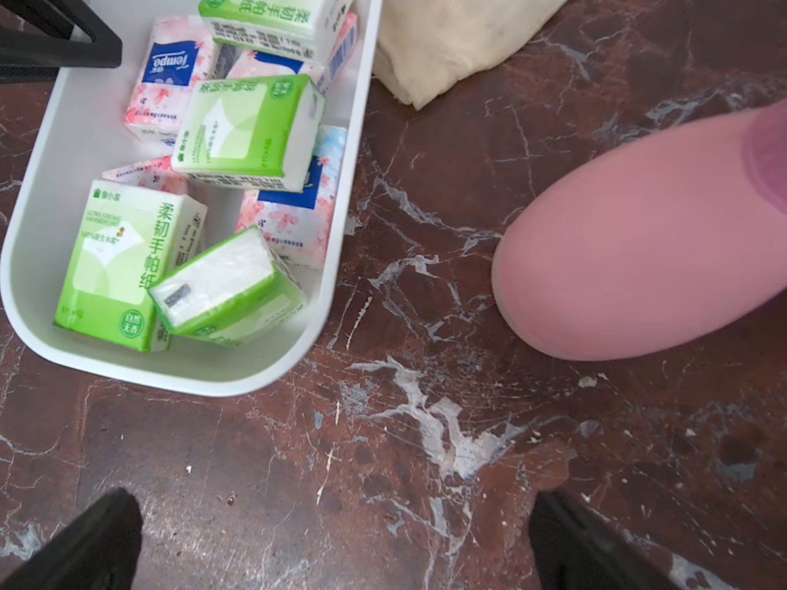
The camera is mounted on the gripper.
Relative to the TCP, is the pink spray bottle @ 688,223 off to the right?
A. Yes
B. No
A
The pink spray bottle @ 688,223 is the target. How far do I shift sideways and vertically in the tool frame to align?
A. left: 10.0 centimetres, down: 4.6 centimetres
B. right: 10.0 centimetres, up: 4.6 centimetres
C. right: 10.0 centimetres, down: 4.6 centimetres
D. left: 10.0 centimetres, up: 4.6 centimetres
B
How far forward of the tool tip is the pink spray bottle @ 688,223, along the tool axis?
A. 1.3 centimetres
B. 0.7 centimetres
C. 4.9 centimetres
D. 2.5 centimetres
C
